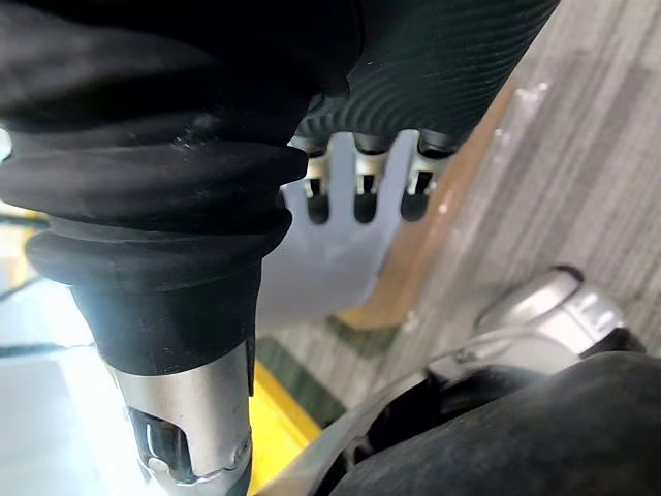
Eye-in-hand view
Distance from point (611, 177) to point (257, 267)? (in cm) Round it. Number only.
64
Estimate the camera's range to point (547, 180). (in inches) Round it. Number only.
21
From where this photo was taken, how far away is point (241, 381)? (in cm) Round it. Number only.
9
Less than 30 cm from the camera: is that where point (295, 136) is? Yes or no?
Yes.
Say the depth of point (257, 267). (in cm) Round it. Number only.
8
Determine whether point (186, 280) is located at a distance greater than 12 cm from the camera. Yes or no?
No.
